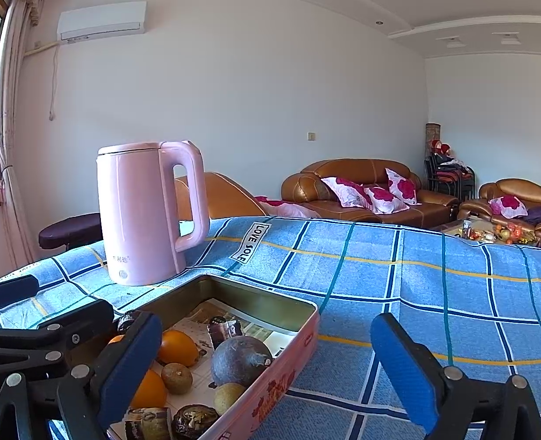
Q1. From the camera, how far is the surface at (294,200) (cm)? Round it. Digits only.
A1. 252

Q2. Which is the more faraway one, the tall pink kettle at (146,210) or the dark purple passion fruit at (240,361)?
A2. tall pink kettle

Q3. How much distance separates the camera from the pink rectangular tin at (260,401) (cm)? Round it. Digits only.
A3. 15

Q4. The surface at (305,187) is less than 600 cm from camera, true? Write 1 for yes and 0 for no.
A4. 1

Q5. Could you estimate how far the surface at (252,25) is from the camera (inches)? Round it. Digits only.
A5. 88

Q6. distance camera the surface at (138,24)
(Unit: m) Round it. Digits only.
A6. 1.64

